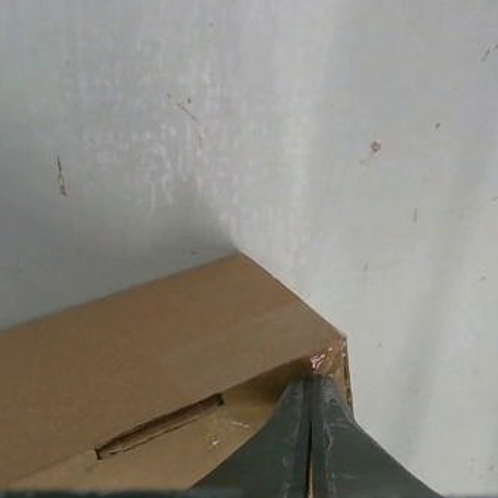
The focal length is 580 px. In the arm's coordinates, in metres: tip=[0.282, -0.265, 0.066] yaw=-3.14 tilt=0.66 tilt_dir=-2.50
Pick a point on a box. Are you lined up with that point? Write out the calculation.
Box: at (135, 387)
Where the gripper would land, going straight down: (214, 286)
Offset right in the picture ≈ -0.041 m
Offset up in the picture ≈ 0.006 m (as if seen from straight overhead; perspective puts the point's pixel below the landing spot)
Picture right, in the arm's axes = (cos(yaw), sin(yaw)) = (cos(-3.14), sin(-3.14)) = (-1.000, -0.002)
Picture up, in the arm's axes = (-sin(yaw), cos(yaw)) = (0.002, -1.000)
Move = offset right * picture right + offset up * picture up = -0.041 * (-1.000, -0.002) + 0.006 * (0.002, -1.000) = (0.041, -0.006) m
New position = tip + move = (0.282, -0.265) + (0.041, -0.006) = (0.323, -0.271) m
Length of the move = sqrt(0.041^2 + (-0.006)^2) = 0.041 m
Lined up (within 0.02 m)? 0.041 >= 0.02, so no
